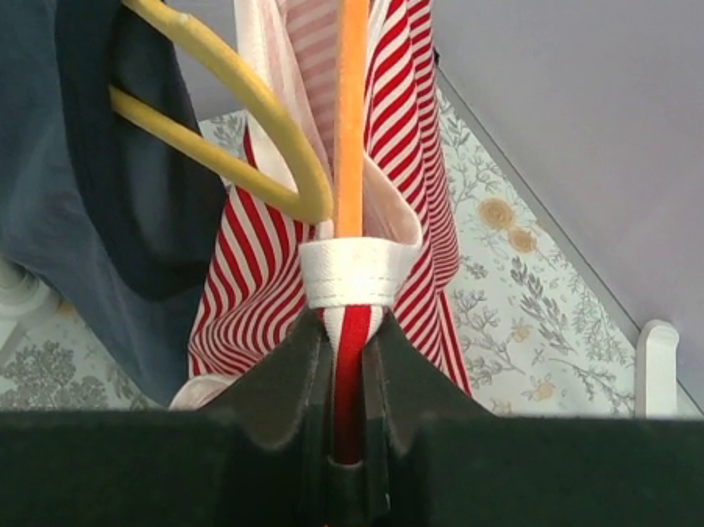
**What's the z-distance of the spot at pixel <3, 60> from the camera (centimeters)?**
approximately 19 centimeters

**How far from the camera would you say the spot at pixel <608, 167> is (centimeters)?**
approximately 59 centimeters

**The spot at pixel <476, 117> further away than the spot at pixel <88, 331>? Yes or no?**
yes

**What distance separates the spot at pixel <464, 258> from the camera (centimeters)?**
approximately 63 centimeters

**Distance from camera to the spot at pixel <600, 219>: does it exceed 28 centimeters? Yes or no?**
yes

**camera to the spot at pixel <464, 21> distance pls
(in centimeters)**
approximately 70 centimeters

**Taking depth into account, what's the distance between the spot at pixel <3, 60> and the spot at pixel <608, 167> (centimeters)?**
approximately 54 centimeters

